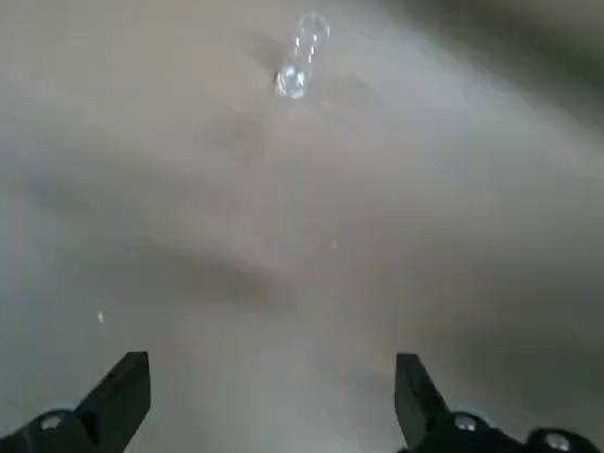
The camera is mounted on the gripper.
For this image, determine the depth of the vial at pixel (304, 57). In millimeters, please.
367mm
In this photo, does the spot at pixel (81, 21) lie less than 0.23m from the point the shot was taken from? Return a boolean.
false
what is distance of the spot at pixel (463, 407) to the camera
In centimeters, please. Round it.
32cm
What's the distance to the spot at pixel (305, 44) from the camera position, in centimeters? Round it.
37cm
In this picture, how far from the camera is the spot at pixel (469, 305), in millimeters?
341mm
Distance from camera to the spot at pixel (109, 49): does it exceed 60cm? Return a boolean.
false
